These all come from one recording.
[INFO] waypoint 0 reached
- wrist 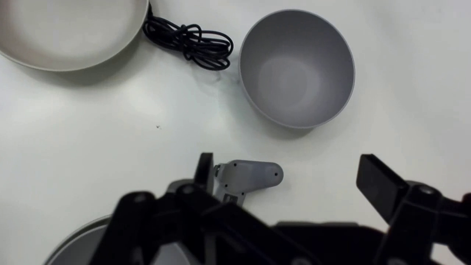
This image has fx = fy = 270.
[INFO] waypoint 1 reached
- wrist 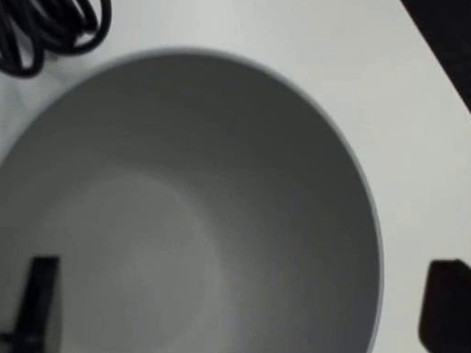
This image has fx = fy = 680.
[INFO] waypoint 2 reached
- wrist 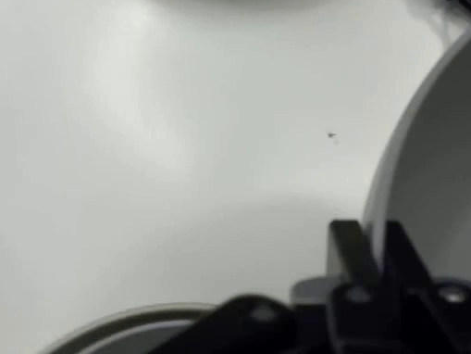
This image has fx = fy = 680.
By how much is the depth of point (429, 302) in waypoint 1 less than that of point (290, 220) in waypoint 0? 24.9 centimetres
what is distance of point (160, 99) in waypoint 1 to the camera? Around 27.4 centimetres
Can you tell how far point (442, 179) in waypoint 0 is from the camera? Around 46.5 centimetres
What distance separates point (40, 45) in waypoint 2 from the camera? Around 39.1 centimetres
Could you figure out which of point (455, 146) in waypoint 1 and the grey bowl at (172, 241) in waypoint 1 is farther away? Point (455, 146) in waypoint 1
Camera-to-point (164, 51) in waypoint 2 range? Around 39.7 centimetres
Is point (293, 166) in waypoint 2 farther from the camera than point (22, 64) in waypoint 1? Yes
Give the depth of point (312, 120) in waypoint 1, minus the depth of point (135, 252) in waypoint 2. -9.8 centimetres
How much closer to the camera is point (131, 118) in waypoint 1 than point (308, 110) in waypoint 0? 14.9 centimetres
